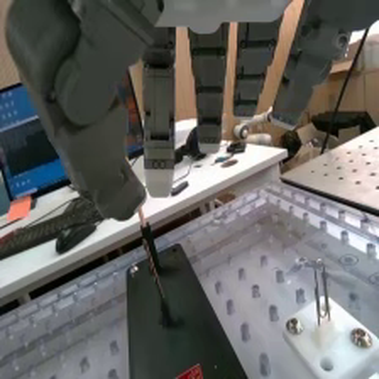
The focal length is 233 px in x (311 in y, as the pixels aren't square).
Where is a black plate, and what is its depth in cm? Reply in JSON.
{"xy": [188, 308], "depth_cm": 19.1}
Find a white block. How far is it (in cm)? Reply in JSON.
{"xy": [328, 342], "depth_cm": 13.5}
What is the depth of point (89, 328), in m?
0.224
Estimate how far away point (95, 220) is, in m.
0.708
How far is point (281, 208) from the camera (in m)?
0.297
